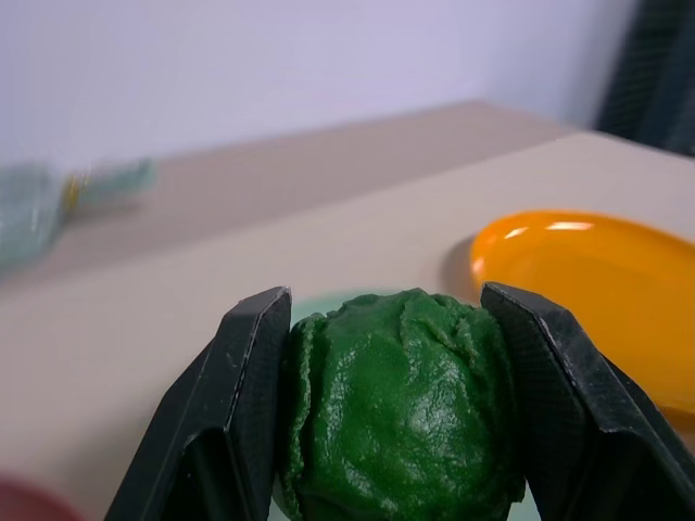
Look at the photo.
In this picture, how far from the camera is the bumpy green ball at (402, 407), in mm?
The camera is 70 millimetres from the bumpy green ball at (402, 407).
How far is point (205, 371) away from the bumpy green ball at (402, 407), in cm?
Straight line: 3.2 centimetres.
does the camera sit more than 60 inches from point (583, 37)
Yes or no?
no
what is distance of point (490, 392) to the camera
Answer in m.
About 0.075 metres.
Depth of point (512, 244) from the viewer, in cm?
32.0 centimetres.
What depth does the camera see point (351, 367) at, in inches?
The camera is 2.9 inches from point (351, 367).
